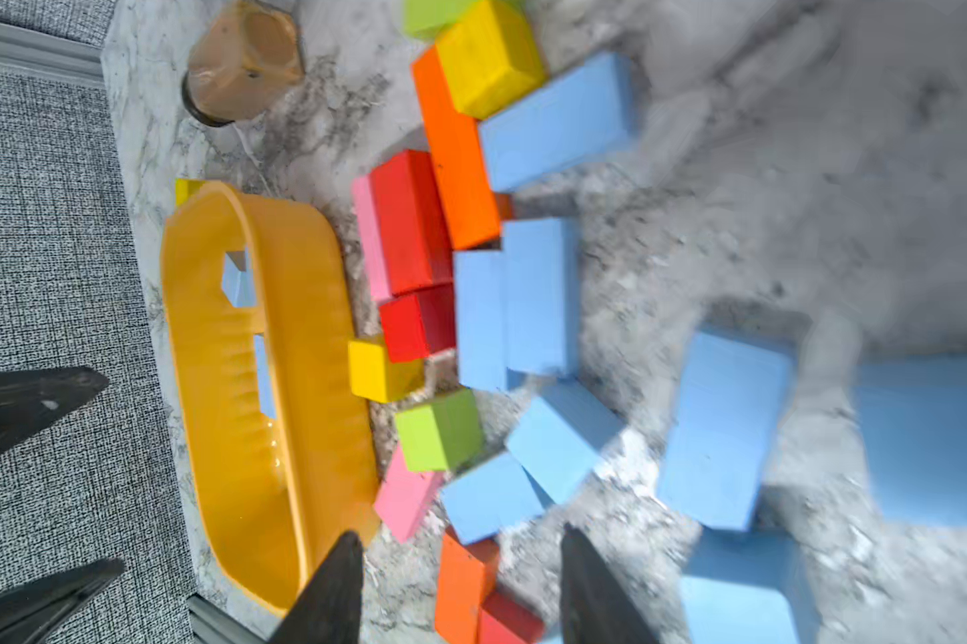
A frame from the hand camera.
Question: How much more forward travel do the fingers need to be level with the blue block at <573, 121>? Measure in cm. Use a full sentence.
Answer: The remaining forward travel before the fingers are even with the blue block at <573, 121> is 11.7 cm.

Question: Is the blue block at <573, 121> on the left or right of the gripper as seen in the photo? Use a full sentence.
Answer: To center on the blue block at <573, 121>, the arm must translate right.

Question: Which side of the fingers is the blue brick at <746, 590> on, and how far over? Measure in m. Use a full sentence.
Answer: Measured sideways from the fingers, the position of the blue brick at <746, 590> is 0.084 m right.

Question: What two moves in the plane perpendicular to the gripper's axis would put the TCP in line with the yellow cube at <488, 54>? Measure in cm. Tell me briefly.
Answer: Shift 0.9 cm right and 9.1 cm up.

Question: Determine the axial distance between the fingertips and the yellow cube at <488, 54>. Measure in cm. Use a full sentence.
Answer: The fingertips would draw even with the yellow cube at <488, 54> after a forward move of 13.2 cm.

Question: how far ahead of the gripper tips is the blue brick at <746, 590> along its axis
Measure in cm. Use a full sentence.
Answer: The axial distance from the jaws to the blue brick at <746, 590> is 2.1 cm.

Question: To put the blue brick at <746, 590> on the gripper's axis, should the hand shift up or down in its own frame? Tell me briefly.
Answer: It's down.

